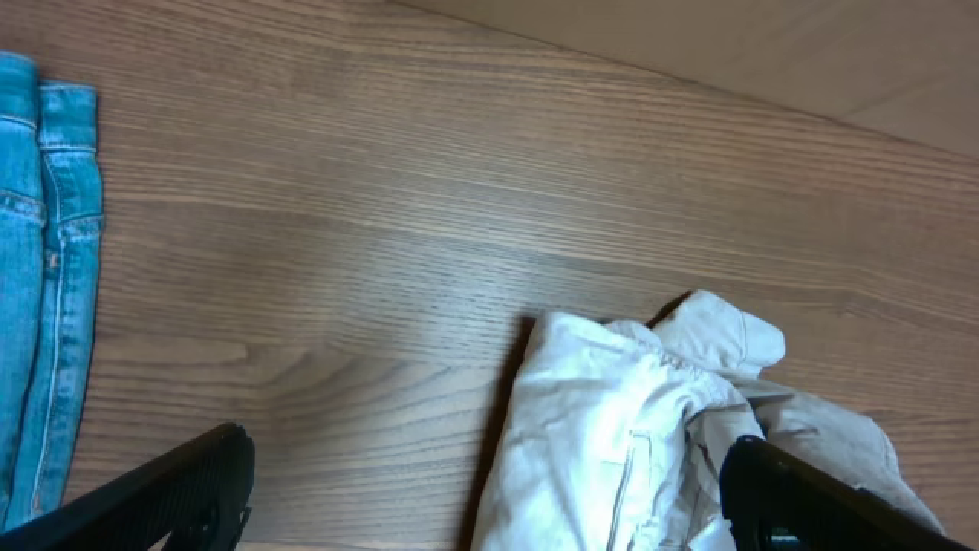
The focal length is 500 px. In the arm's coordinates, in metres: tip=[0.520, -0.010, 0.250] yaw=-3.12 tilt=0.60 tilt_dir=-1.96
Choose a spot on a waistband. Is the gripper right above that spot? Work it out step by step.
Waistband: at (69, 98)
Where the gripper would land: (390, 358)
Error right in the image ≈ -0.196 m
Error up in the image ≈ 0.158 m
Image right, in the arm's axes = (cos(yaw), sin(yaw)) = (cos(-3.12), sin(-3.12)) = (-1.000, -0.022)
Image up, in the arm's axes = (-sin(yaw), cos(yaw)) = (0.022, -1.000)
Move = error right · image right + error up · image up = -0.196 · (-1.000, -0.022) + 0.158 · (0.022, -1.000) = (0.199, -0.154) m
New position = tip + move = (0.520, -0.010) + (0.199, -0.154) = (0.719, -0.164) m
Length of the move = √(0.199² + (-0.154)²) = 0.252 m
Lined up (within 0.02 m)? 0.252 ≥ 0.02, so no
